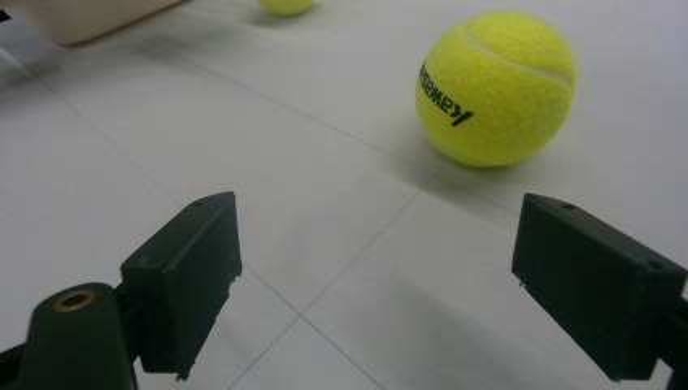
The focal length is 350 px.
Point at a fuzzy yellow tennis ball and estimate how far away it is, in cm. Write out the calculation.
Location: (495, 85)
Edges: (429, 55), (561, 121)
Apparent size = sqrt((561 - 429)**2 + (121 - 55)**2) = 148 px
Physical size ~ 6.0 cm
Distance from the camera = focal length * physical size / apparent size = 350 * 6.0 / 148 = 14.2 cm
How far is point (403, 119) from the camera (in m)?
0.21
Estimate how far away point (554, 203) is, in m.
0.09
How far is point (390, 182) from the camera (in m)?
0.18
